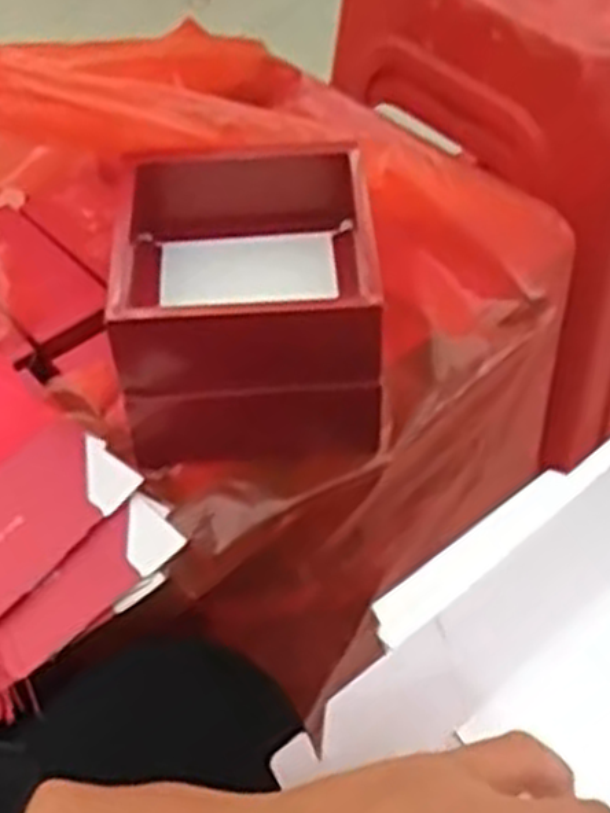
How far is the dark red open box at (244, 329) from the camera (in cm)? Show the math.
Opposite edges: (242, 154), (242, 459)
Physical size ≈ 16.1 cm
Size in the image = 459 - 154 = 305 px
Focal length ≈ 1090 px
Depth = focal length × physical size / size in the image = 1090 × 16.1 / 305 = 57.5 cm
